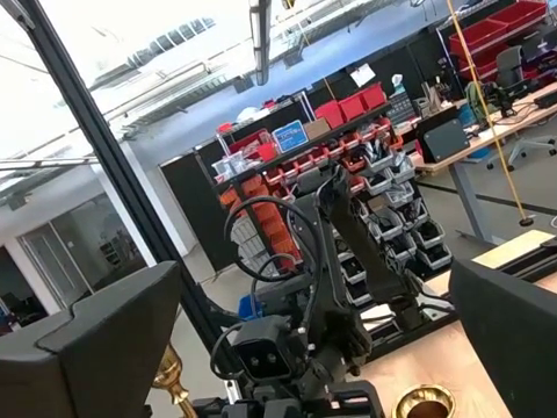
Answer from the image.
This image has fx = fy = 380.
pixel 46,388 camera range:
0.05 m
which nearer pixel 436,309 or pixel 456,152:
pixel 436,309
measured depth of pixel 318,49:
4.86 m
shallower of pixel 498,213 and pixel 108,230:
pixel 498,213
pixel 376,206 depth:
2.40 m
